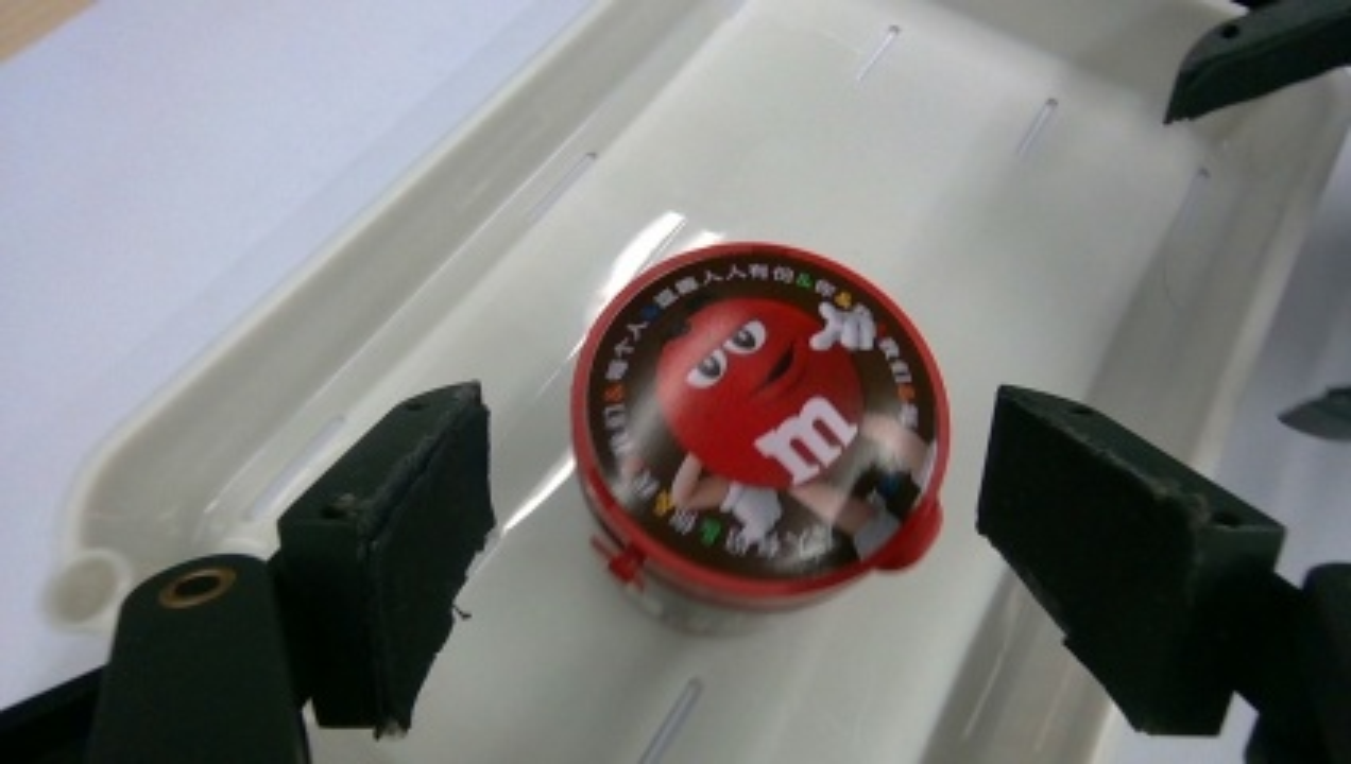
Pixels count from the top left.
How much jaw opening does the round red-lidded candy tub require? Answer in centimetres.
6.5cm
